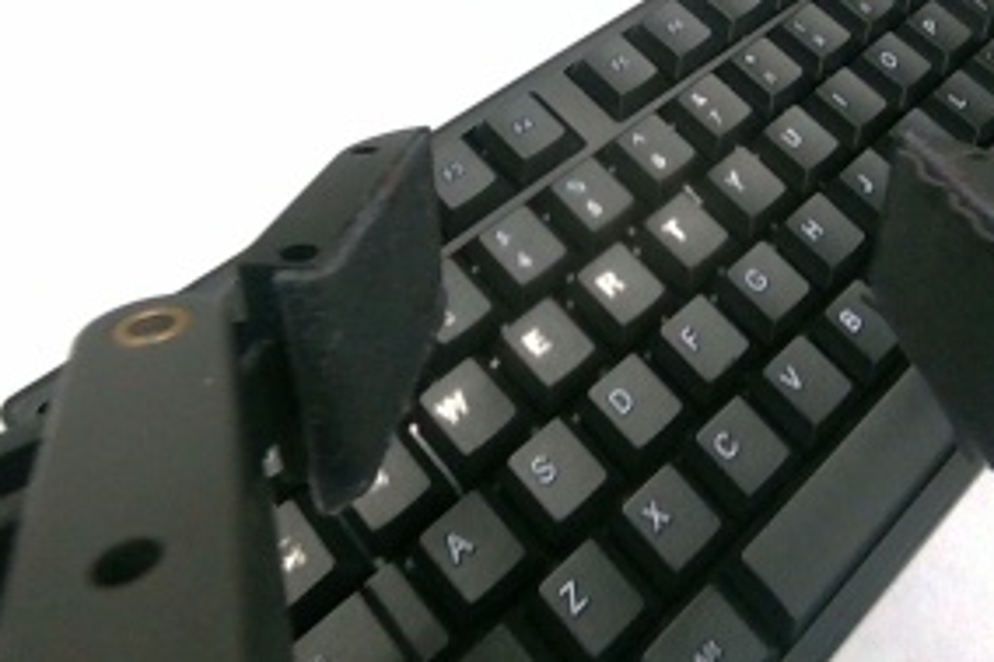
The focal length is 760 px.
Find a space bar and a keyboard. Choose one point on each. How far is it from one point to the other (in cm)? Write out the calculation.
Space bar: at (813, 544), depth ~ 13.3 cm
Keyboard: at (677, 471), depth ~ 13.8 cm
Difference in the image plane ~ 2.6 cm
Depth difference = 13.8 - 13.3 = 0.5 cm
Total distance = sqrt(difference in the image plane**2 + depth difference**2) = sqrt(2.6**2 + 0.5**2) = 2.6 cm
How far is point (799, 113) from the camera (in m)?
0.17
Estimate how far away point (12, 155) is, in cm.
17.2
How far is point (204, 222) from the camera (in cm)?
16.9
